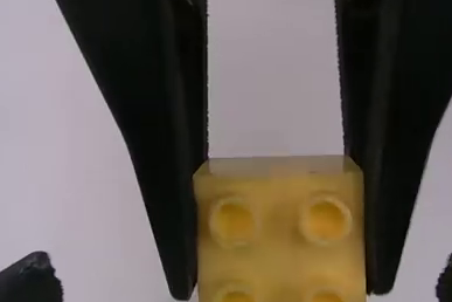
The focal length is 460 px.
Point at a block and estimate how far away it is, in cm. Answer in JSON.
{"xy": [280, 266], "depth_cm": 8.3}
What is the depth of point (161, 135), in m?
0.073
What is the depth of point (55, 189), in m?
0.336
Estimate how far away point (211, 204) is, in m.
0.084
